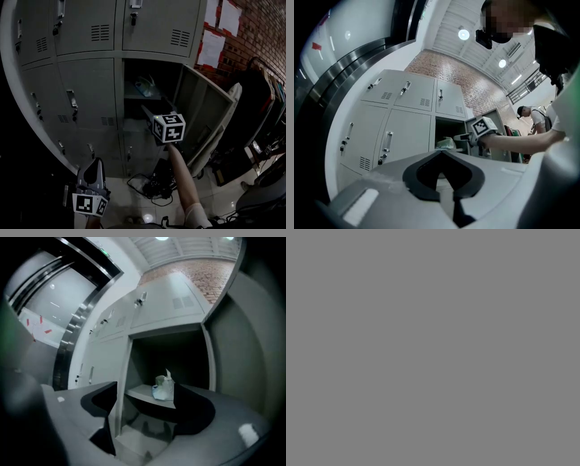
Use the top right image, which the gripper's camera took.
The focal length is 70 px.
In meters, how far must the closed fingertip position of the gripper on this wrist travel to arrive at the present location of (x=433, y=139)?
0.288

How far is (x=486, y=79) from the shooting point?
109.47 inches

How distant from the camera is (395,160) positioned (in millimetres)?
268

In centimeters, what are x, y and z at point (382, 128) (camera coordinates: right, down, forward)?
(-31.8, 7.7, 31.8)

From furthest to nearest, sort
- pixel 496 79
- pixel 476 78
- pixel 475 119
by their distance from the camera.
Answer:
pixel 496 79 > pixel 476 78 > pixel 475 119

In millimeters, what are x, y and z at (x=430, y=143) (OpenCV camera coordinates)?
(-42, 165, 364)

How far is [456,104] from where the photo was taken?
578 millimetres

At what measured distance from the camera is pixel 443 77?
153.1cm

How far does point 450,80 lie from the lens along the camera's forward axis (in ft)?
5.064

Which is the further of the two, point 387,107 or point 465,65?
point 465,65

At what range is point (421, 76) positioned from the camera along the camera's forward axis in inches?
25.18

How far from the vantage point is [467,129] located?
1.595 ft

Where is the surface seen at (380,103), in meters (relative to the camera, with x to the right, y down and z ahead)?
(-0.395, -0.081, 0.383)

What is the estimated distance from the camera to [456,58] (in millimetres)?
2895

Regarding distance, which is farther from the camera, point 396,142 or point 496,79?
point 496,79

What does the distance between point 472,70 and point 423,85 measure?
3144 mm

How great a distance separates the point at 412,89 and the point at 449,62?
8.353 ft

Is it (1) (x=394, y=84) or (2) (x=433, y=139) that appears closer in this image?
(2) (x=433, y=139)

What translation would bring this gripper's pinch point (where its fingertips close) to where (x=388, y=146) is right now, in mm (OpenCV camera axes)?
(-264, 111, 180)

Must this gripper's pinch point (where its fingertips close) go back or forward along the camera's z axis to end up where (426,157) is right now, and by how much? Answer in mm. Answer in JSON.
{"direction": "back", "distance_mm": 29}

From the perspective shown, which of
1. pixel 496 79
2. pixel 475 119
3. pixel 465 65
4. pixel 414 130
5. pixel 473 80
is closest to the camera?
pixel 414 130

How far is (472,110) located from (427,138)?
1.178m

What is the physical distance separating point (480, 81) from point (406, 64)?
262.8cm

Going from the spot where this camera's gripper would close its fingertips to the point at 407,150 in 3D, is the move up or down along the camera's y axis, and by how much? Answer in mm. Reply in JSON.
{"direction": "down", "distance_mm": 135}

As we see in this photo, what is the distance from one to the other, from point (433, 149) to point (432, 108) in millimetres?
278

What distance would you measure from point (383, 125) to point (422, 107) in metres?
0.274

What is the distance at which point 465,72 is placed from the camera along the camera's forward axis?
217.6cm
